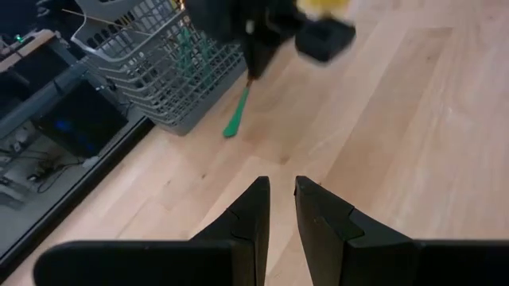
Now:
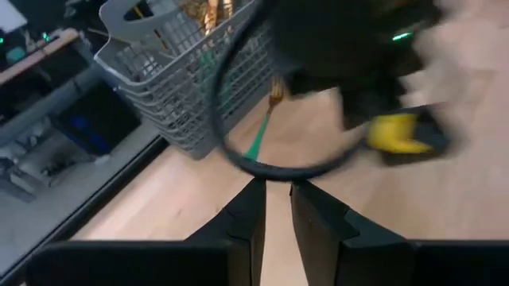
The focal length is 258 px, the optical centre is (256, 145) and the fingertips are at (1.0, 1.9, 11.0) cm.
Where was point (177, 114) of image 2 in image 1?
[158, 88]
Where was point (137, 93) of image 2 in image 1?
[116, 70]
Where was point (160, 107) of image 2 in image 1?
[141, 83]
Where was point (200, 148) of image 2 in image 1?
[185, 124]
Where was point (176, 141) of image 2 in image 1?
[160, 118]
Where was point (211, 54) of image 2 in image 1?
[187, 30]
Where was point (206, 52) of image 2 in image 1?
[182, 28]
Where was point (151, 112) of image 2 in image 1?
[132, 89]
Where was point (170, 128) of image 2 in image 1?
[153, 104]
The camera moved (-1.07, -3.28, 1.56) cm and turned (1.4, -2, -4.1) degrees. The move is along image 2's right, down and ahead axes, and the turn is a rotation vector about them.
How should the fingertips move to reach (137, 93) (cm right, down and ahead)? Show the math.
Match in image 1: (116, 70)
Lens distortion: small
Without the rotation = (116, 70) rotated by (-1.4, 2, 4.1) degrees = (134, 69)
Shift in y = 69 − 93 = -24 px
Pixels from centre = 69 − 145 = -76 px
Depth = (focal length × move down − pixels from centre × move ahead) / shift = (258 × (-3.28) − (-76) × 1.56) / (-24) = (-846.24 − (-118.56)) / (-24) = -727.68 / (-24) = 30.3 cm
Right of the camera ≈ -14.1 cm
Down from the camera ≈ -6.2 cm
From the fingertips = (right, down, depth) − fingertips = (-14.1, -6.2, 30.3) − (1.0, 1.9, 11.0) = (-15.1, -8.1, 19.3) cm
Would closing now pinch that exact spot? no
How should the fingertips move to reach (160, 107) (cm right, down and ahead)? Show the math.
Match in image 1: (141, 83)
Lens distortion: small
Without the rotation = (141, 83) rotated by (-1.4, 2, 4.1) degrees = (157, 83)
Shift in y = 83 − 107 = -24 px
Pixels from centre = 83 − 145 = -62 px
Depth = (focal length × move down − pixels from centre × move ahead) / shift = (258 × (-3.28) − (-62) × 1.56) / (-24) = (-846.24 − (-96.72)) / (-24) = -749.52 / (-24) = 31.2 cm
Right of the camera = (x − centre x) × depth / focal length = (160 − 256) × 31.2 / 258 = -11.6 cm
Down from the camera = (y − centre y) × depth / focal length = (107 − 145) × 31.2 / 258 = -4.6 cm
From the fingertips = (right, down, depth) − fingertips = (-11.6, -4.6, 31.2) − (1.0, 1.9, 11.0) = (-12.6, -6.5, 20.2) cm
Would closing now pinch that exact spot? no
